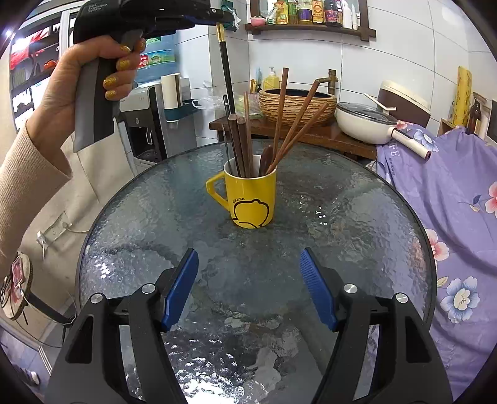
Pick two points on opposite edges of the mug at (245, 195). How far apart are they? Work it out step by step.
Real span ~ 12.2 cm
Endpoints: (207, 192), (275, 199)
Span in the image = sqrt((275 - 207)**2 + (199 - 192)**2) = 68 px
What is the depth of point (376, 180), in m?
0.450
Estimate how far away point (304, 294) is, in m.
0.235
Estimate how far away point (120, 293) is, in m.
0.230
